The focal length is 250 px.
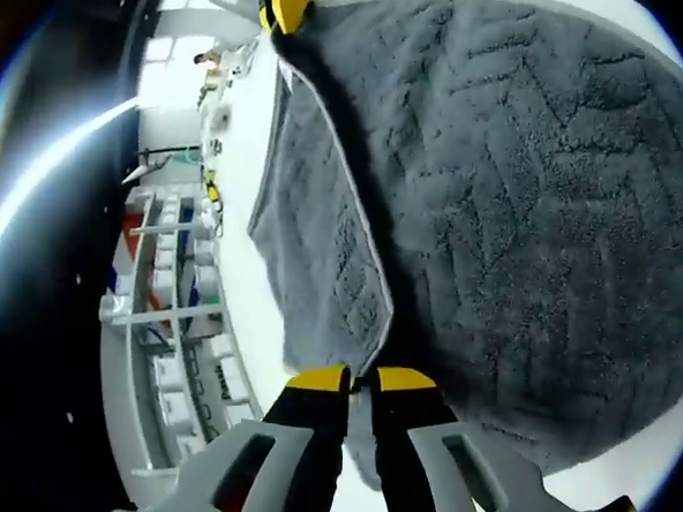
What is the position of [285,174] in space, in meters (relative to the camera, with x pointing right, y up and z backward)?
(-0.044, 0.062, -0.180)

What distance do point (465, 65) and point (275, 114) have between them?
23.4 centimetres

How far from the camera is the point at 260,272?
40.2 cm

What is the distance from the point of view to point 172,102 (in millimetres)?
3438

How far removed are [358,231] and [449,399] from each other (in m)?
0.096

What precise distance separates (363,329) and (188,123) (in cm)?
578.9

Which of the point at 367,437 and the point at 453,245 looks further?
the point at 367,437

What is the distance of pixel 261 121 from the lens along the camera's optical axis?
1.174ft

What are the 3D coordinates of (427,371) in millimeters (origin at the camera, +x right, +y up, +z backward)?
(42, -57, -107)

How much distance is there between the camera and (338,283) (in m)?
0.134

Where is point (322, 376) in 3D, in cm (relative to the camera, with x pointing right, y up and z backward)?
(-0.8, -5.0, -9.4)

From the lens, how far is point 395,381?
86 millimetres

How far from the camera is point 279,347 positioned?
364 mm

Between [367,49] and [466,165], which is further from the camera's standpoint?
[367,49]

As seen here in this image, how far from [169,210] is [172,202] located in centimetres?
26.6

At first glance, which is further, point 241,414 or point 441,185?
point 241,414

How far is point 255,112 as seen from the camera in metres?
0.399

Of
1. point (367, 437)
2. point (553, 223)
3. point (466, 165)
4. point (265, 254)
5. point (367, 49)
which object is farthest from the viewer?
point (265, 254)

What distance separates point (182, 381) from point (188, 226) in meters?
2.213

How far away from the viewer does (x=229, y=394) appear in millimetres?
2121

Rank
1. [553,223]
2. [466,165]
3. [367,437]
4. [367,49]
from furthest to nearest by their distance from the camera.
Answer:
[367,437] → [367,49] → [466,165] → [553,223]

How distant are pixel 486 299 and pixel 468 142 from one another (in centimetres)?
6.0

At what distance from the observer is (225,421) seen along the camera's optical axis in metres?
1.871
